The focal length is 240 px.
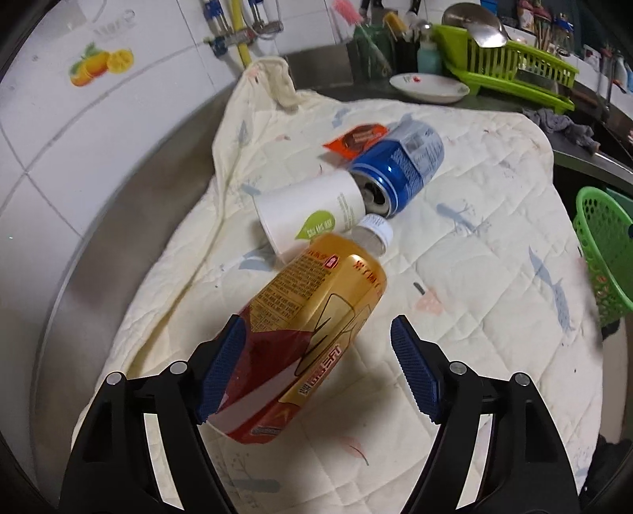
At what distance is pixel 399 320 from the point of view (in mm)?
108

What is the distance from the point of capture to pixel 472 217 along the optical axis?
0.697 feet

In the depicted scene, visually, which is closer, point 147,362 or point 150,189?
point 147,362

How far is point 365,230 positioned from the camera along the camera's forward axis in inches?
7.05

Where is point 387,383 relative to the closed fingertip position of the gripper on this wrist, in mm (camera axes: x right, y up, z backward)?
(49, -56, -20)

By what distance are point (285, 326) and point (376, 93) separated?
55.4cm

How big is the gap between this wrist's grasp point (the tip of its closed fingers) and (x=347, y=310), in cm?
1.8

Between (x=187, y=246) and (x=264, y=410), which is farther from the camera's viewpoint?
(x=187, y=246)

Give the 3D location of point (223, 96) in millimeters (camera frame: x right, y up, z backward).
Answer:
(-165, 275, -333)

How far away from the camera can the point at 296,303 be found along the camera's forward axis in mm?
131

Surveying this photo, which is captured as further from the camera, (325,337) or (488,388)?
(325,337)

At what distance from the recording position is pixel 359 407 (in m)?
0.145

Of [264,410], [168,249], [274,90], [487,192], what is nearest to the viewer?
[264,410]

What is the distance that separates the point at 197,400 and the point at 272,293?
0.272 ft

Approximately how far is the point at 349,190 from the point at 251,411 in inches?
6.86

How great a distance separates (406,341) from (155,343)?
24.2cm

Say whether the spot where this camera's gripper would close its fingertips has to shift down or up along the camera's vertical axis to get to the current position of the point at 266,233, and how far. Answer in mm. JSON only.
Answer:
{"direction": "up", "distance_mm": 51}

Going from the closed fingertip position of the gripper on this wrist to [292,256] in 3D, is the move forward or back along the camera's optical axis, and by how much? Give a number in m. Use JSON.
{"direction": "forward", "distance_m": 0.068}

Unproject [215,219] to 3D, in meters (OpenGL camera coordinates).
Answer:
(-0.123, 0.043, -0.271)

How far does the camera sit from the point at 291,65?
0.511 meters

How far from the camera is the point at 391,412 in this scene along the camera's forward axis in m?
0.137

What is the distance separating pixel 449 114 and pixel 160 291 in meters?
0.507

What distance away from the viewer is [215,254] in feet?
0.836

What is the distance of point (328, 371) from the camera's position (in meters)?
0.141

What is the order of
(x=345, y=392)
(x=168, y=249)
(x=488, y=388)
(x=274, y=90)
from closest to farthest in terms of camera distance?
(x=488, y=388) < (x=345, y=392) < (x=168, y=249) < (x=274, y=90)

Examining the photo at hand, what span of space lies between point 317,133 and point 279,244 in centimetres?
26.0

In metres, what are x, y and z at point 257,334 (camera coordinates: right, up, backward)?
(-0.033, -0.042, -0.122)
